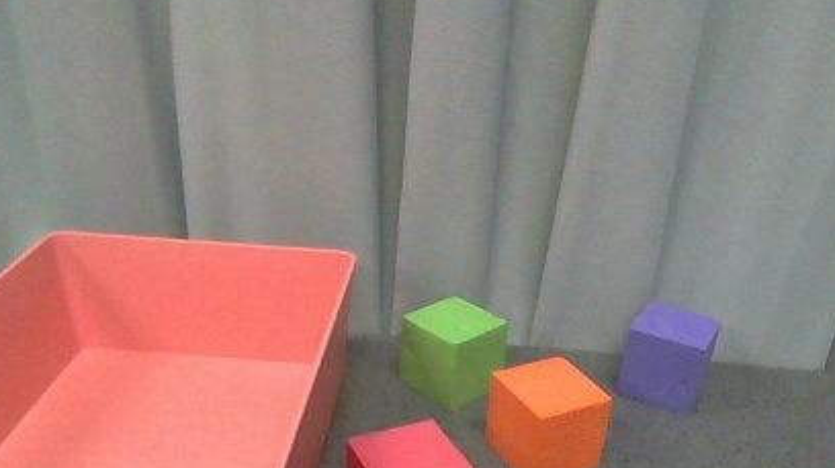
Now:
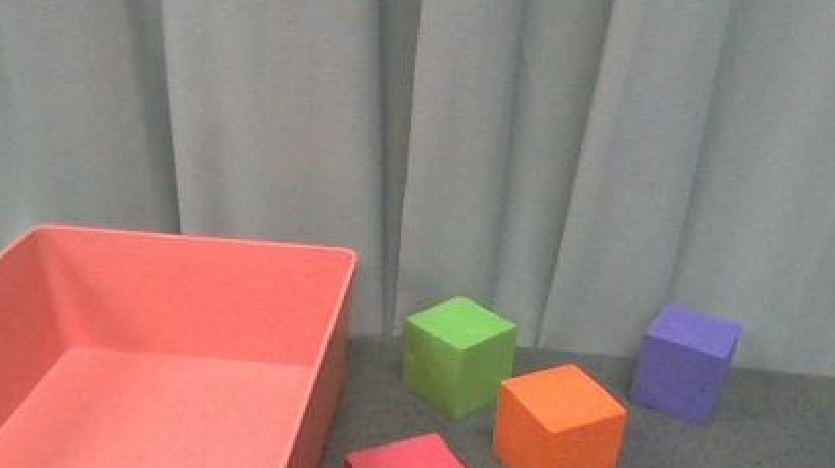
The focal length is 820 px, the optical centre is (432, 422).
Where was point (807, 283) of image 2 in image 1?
[784, 279]
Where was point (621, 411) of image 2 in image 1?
[606, 399]
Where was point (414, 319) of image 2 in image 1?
[410, 317]
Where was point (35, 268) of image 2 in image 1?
[51, 273]
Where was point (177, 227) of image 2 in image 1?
[184, 233]
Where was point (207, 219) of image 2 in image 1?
[213, 225]
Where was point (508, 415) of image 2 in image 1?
[500, 404]
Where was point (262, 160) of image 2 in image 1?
[265, 168]
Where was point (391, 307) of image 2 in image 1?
[389, 307]
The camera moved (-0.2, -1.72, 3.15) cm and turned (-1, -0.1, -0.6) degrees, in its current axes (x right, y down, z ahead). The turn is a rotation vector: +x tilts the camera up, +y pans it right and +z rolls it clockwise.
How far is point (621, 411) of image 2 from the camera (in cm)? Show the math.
Same point in image 1: (606, 399)
Lens distortion: small
Corrected for the turn = (606, 399) rotated by (1, 0.1, 0.6) degrees = (608, 386)
Shift in y = 386 - 411 = -25 px
Pixels from centre = 386 - 422 = -36 px
Depth = (focal length * move down - pixels from centre * move ahead) / shift = (820 * (-1.72) - (-36) * 3.15) / (-25) = (-1410.4 - (-113.4)) / (-25) = -1297 / (-25) = 51.9 cm
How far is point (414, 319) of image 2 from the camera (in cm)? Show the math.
Same point in image 1: (410, 317)
Lens distortion: small
Corrected for the turn = (410, 317) rotated by (1, 0.1, 0.6) degrees = (413, 302)
Shift in y = 302 - 319 = -17 px
Pixels from centre = 302 - 422 = -120 px
Depth = (focal length * move down - pixels from centre * move ahead) / shift = (820 * (-1.72) - (-120) * 3.15) / (-17) = (-1410.4 - (-378)) / (-17) = -1032.4 / (-17) = 60.7 cm
